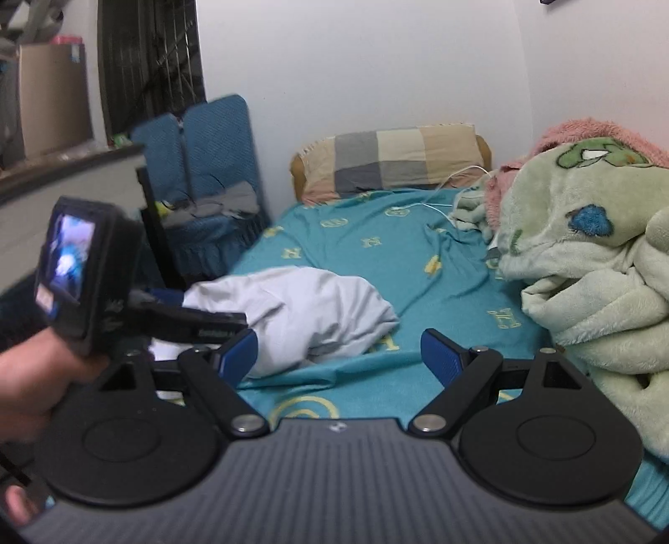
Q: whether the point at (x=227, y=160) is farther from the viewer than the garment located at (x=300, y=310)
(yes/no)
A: yes
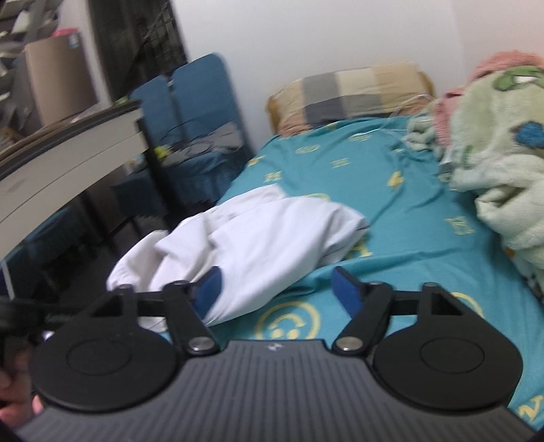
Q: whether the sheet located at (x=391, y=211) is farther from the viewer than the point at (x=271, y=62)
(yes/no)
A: no
